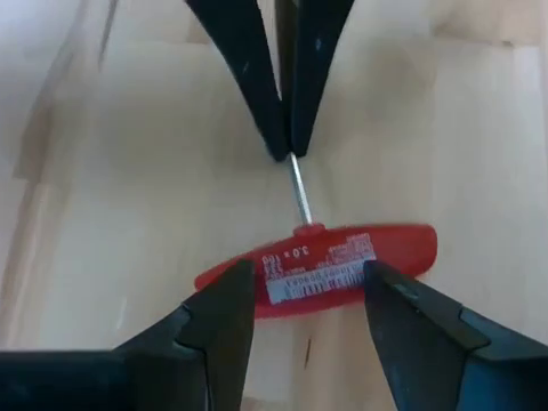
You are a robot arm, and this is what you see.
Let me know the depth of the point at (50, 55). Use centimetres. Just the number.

15.2

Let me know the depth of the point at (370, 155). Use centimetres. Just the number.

13.7

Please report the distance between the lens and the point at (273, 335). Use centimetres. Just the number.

12.2

